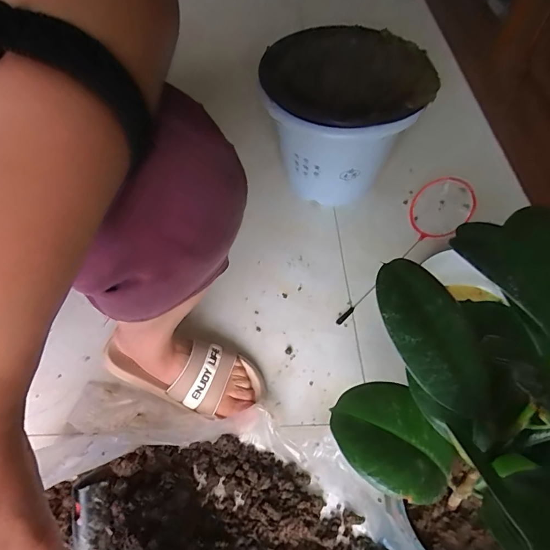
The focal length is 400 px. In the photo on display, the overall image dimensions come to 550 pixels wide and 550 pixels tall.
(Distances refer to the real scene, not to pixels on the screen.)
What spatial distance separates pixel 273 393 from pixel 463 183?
20.01 inches

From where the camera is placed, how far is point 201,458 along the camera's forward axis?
0.539m

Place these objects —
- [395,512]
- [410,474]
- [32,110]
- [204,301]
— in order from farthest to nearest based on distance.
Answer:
[204,301] → [395,512] → [410,474] → [32,110]

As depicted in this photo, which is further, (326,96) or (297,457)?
(326,96)

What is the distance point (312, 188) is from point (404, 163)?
0.206m

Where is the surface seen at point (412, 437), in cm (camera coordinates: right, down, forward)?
(13.0, 15.4, 38.5)

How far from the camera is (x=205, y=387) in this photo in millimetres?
560

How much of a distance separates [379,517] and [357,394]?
0.595ft

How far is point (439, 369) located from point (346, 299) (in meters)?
0.404

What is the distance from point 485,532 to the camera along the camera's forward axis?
16.13 inches

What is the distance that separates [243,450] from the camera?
546 millimetres

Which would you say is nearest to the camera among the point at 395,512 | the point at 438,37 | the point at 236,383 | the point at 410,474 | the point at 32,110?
the point at 32,110

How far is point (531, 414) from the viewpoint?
0.282 metres

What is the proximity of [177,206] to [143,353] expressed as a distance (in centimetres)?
36.0

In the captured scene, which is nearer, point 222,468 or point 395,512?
point 395,512

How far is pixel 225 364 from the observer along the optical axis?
1.904 feet

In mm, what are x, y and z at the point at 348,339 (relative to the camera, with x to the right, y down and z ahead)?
(117, 104, 654)

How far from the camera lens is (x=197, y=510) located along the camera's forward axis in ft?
1.643

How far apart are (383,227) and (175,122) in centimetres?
62.8

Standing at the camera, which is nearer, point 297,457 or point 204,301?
point 297,457

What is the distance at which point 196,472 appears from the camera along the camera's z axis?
1.759 ft

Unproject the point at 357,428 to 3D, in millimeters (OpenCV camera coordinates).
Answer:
(78, 146, 383)

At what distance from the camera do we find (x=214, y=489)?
528 millimetres
